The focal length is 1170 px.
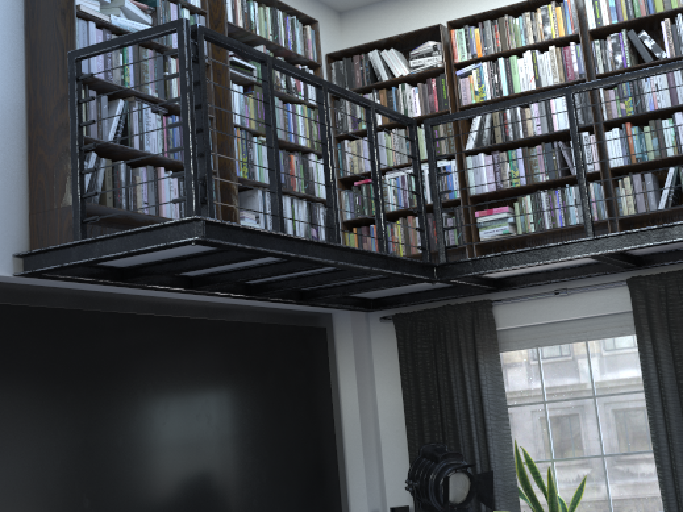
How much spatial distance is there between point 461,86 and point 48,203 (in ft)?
10.2

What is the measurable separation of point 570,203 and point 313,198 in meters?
1.51

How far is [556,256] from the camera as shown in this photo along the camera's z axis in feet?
20.3

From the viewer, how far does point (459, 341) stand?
288 inches

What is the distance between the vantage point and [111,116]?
4868 millimetres

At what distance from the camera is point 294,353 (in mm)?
7085

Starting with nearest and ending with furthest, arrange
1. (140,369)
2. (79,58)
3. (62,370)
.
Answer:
(79,58)
(62,370)
(140,369)

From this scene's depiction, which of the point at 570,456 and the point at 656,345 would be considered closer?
the point at 656,345

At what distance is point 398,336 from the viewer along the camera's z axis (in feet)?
24.7

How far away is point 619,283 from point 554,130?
0.98 meters

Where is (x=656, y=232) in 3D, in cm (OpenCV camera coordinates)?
(161, -12, 593)

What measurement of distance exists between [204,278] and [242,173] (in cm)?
60

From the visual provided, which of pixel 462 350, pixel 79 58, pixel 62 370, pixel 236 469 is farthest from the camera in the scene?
pixel 462 350

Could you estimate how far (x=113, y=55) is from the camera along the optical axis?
17.5 feet

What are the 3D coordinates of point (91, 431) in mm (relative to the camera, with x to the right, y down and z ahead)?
(-1127, 781, 5464)

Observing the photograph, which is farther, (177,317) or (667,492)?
(667,492)

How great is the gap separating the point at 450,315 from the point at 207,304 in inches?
67.2

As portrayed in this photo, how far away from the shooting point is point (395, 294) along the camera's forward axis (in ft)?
24.8

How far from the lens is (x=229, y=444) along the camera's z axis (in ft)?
20.9

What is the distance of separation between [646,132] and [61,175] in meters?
2.97

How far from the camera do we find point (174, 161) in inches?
221

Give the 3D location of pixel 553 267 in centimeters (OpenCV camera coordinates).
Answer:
(127, 7, 701)
